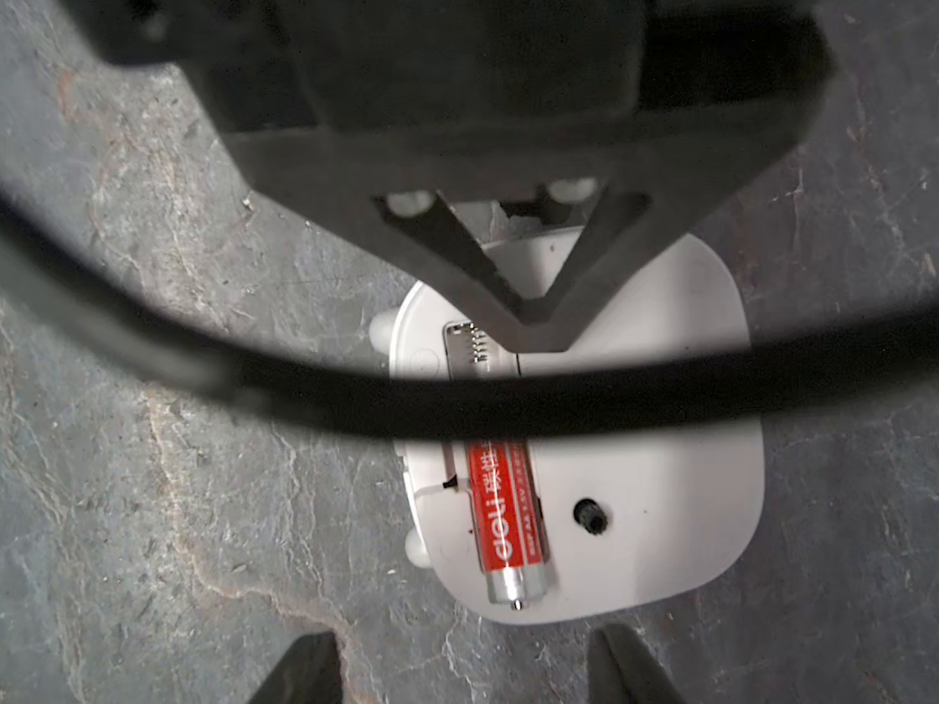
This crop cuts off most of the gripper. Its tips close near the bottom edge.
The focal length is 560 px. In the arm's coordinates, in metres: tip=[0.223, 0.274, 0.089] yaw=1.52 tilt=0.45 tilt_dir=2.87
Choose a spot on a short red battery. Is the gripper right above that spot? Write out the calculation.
Short red battery: at (503, 513)
Where the gripper would land: (447, 565)
Offset right in the picture: about 0.013 m
Offset up in the picture: about 0.014 m
Picture right, in the arm's axes = (cos(yaw), sin(yaw)) = (cos(1.52), sin(1.52)) = (0.051, 0.999)
Picture up, in the arm's axes = (-sin(yaw), cos(yaw)) = (-0.999, 0.051)
Move = offset right * picture right + offset up * picture up = 0.013 * (0.051, 0.999) + 0.014 * (-0.999, 0.051) = (-0.013, 0.014) m
New position = tip + move = (0.223, 0.274) + (-0.013, 0.014) = (0.210, 0.288) m
Distance to move = sqrt((-0.013)^2 + 0.014^2) = 0.019 m
Lined up (within 0.02 m)? 0.019 < 0.02, so yes
